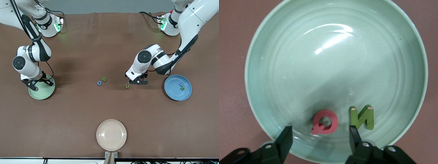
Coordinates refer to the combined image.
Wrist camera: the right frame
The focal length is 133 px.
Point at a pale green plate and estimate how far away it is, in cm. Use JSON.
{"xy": [332, 68], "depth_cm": 16.3}
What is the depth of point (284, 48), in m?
0.15
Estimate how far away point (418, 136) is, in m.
0.19
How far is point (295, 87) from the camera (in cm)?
16.5
